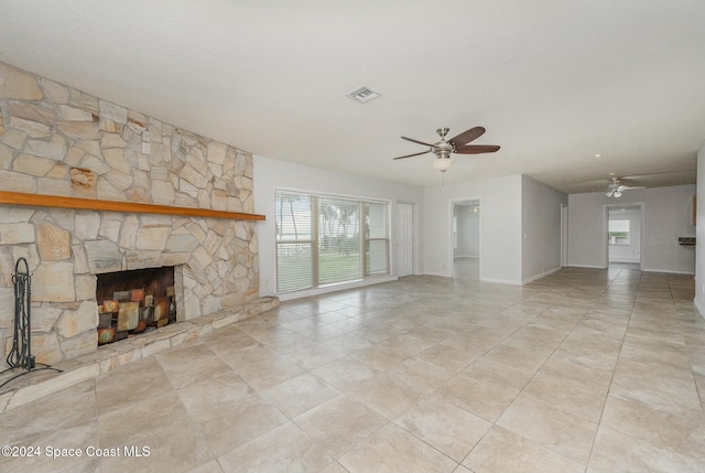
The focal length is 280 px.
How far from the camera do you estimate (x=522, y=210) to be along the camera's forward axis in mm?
6281

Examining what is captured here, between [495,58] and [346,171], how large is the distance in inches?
157

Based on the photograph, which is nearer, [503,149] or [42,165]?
[42,165]

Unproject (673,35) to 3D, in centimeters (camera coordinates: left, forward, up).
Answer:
(-213, 189, 133)

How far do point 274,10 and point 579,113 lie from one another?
3.26m

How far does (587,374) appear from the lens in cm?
241

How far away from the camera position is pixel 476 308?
4.51m

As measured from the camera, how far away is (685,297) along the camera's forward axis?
16.9 ft

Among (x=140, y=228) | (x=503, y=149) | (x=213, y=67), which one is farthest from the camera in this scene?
(x=503, y=149)

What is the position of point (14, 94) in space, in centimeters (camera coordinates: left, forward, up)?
(273, 230, 115)

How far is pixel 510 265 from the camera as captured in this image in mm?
6488

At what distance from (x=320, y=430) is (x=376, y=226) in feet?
18.0

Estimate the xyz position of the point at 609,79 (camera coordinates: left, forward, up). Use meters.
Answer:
(-2.20, 2.43, 1.34)

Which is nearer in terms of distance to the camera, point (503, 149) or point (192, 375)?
point (192, 375)

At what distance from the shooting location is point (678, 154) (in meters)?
4.73

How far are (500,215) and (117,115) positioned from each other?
22.7ft

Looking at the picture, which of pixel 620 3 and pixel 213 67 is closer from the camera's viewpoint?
pixel 620 3

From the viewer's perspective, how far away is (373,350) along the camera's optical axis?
9.67 ft

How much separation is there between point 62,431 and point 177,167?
2.75 m

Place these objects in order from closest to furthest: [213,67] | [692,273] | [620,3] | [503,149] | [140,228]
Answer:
[620,3] < [213,67] < [140,228] < [503,149] < [692,273]

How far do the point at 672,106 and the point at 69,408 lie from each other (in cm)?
598

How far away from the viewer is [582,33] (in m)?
1.87

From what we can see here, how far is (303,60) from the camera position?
2.17m
